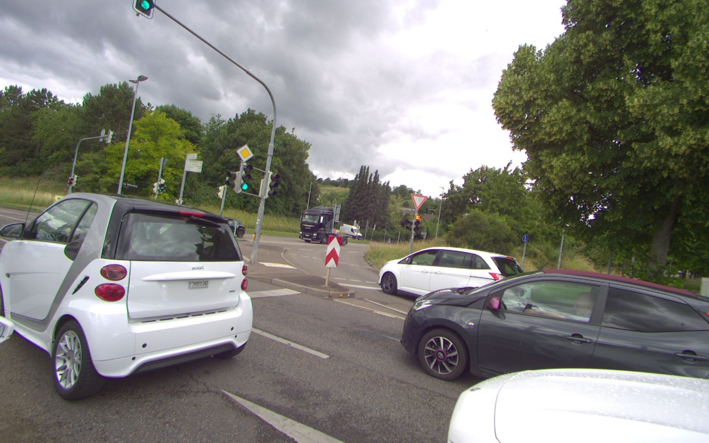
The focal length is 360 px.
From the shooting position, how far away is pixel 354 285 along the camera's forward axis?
11.6m

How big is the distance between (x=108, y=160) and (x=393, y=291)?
158ft

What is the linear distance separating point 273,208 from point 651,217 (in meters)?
53.3

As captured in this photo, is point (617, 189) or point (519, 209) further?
point (519, 209)

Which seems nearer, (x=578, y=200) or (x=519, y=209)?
(x=578, y=200)

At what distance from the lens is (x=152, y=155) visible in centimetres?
4643

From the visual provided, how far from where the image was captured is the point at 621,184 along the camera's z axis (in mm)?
9422

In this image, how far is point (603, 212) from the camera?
1189cm

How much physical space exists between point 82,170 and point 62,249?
53213 millimetres

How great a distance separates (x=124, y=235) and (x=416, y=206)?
15791 mm

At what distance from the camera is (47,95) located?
2213 inches

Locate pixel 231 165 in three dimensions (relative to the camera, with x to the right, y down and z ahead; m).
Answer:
(-18.91, -9.65, 55.30)

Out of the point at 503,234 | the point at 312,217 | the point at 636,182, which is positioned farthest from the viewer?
the point at 312,217

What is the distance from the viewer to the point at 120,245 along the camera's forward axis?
2.71m

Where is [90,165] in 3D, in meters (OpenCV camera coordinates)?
(-31.59, -7.53, 43.30)

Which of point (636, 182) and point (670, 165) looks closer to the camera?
point (670, 165)

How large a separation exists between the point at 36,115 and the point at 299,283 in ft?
195

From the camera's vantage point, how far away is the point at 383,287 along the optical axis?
10962 mm

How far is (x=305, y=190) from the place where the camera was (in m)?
62.5

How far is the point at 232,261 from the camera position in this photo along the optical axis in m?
3.39

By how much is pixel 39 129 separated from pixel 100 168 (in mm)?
12976

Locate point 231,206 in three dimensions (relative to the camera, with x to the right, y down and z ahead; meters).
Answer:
(-18.52, -3.60, 54.22)

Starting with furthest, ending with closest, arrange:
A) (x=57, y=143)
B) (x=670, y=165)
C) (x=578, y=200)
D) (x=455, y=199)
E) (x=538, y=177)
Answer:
(x=57, y=143), (x=455, y=199), (x=538, y=177), (x=578, y=200), (x=670, y=165)
